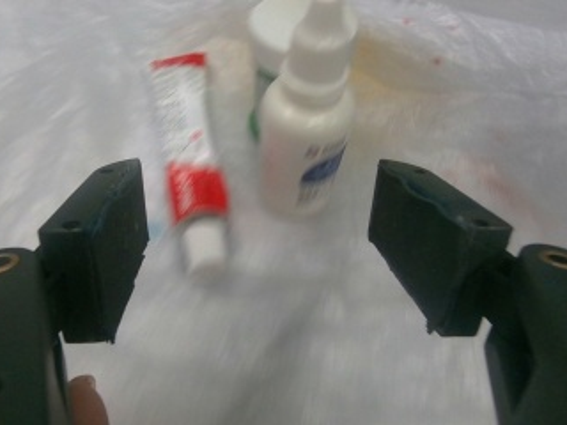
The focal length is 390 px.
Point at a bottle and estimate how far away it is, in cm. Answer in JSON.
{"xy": [309, 101], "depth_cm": 11.6}
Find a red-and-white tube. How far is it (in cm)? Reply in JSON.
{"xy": [195, 185], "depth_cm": 14.7}
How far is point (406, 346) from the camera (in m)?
0.129
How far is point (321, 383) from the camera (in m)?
0.124
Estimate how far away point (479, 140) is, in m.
0.178
